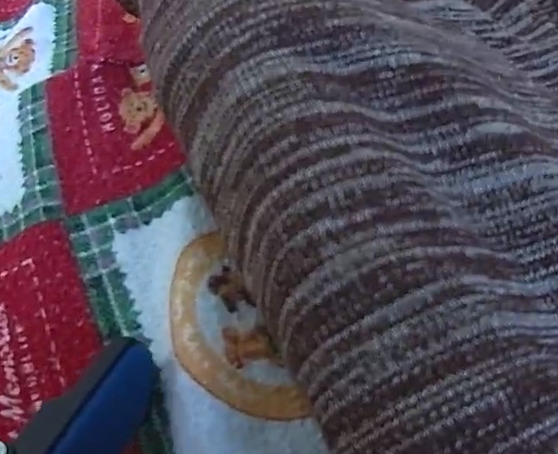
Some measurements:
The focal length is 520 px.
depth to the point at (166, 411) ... 111 millimeters.
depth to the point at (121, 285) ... 133 millimeters.
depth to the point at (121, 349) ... 107 millimeters.
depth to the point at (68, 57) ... 199 millimeters.
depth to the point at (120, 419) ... 98 millimeters.
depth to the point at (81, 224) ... 146 millimeters.
